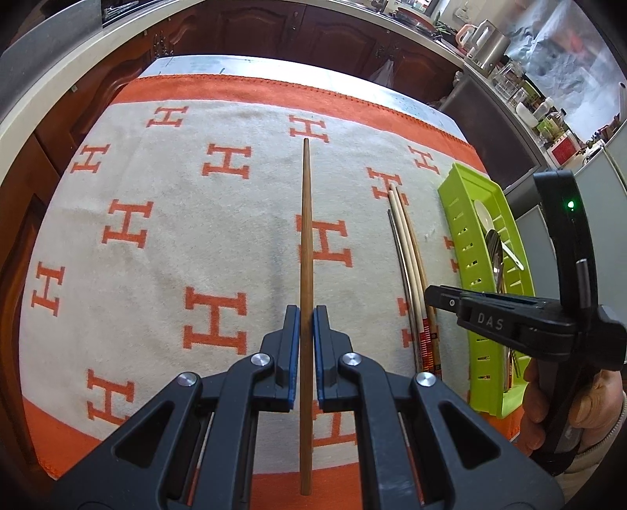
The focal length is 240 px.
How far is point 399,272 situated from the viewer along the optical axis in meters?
0.214

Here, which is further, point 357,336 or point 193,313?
point 357,336

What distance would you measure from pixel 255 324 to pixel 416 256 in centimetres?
16.3

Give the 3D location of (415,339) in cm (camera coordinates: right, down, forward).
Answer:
(9.6, 8.2, 18.8)

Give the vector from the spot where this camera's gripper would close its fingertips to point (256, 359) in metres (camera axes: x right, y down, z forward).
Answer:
(-0.018, 0.006, -0.051)

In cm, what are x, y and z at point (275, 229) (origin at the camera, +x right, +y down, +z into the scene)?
(-2.7, -1.4, 20.0)

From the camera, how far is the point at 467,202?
0.229m

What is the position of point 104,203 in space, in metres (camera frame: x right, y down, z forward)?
(-0.190, -0.041, 0.165)

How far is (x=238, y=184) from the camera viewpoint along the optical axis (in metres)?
0.209

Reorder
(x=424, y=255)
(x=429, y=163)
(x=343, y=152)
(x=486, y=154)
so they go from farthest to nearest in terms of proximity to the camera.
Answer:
(x=486, y=154) > (x=429, y=163) > (x=343, y=152) > (x=424, y=255)

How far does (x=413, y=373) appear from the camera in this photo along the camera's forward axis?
17.5cm

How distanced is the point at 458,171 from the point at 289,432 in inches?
12.52

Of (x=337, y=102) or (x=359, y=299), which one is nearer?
(x=359, y=299)

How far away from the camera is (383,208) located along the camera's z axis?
0.242 m

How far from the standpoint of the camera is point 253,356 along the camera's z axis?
81 mm

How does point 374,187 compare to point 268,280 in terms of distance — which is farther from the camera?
point 374,187

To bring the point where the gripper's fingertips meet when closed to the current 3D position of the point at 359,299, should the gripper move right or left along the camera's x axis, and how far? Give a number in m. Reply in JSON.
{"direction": "right", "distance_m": 0.044}

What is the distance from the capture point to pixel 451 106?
819mm

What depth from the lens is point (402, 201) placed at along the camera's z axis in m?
0.247

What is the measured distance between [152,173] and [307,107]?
212 millimetres

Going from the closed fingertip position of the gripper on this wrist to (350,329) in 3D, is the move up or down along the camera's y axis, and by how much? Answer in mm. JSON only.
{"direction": "down", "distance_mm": 30}

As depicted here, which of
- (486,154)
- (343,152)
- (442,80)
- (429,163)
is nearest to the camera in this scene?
(343,152)

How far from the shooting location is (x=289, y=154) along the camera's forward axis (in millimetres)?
239

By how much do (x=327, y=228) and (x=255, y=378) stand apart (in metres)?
0.158

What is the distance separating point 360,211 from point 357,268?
0.061 metres

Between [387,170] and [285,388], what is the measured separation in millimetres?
266

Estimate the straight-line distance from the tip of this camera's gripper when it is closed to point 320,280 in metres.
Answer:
0.062
